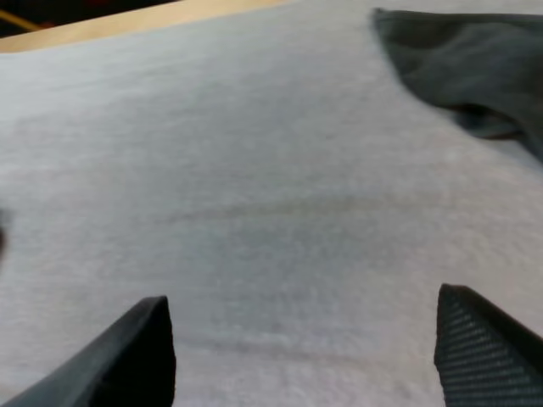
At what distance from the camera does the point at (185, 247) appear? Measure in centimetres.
around 48.9 cm
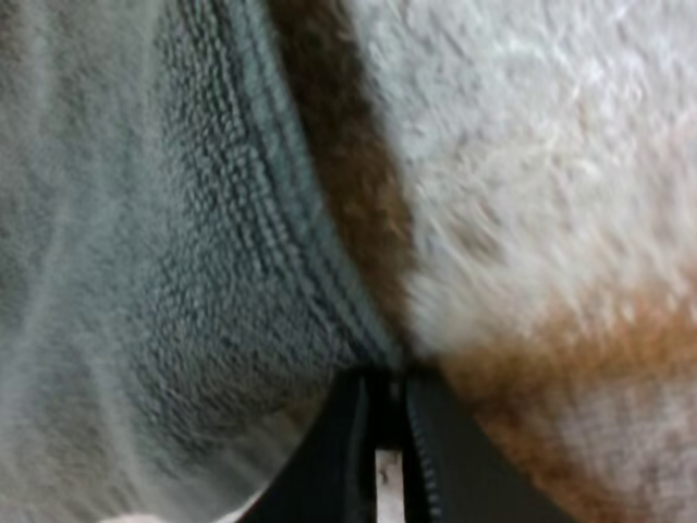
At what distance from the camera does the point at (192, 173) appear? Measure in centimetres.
around 12.2 cm
